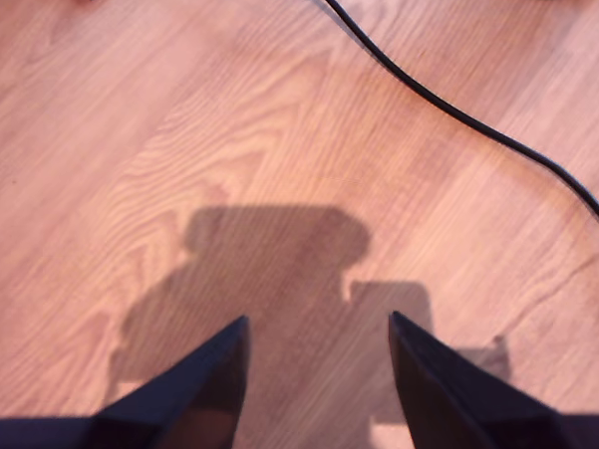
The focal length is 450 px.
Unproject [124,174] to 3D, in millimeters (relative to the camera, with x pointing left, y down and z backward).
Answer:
(100, -28, -260)

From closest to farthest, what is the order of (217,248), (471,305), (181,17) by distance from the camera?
(471,305) < (217,248) < (181,17)

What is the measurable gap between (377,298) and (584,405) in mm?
101

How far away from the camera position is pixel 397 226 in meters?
0.231

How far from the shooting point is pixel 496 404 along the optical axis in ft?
0.264

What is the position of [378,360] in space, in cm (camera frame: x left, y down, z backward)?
(-3.7, 6.5, -21.3)

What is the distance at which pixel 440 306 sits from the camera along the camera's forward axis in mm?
217

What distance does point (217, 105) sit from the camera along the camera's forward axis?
26.6 centimetres

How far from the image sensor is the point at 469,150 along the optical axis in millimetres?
238

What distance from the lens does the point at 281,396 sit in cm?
21.4

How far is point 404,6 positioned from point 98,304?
24.2 cm

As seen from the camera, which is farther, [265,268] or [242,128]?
[242,128]

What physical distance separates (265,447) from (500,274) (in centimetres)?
13.9

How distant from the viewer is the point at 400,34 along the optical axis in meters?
0.265

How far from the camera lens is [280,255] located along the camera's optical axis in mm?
234

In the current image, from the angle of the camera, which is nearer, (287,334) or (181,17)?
(287,334)

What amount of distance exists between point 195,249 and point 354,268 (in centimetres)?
8.5
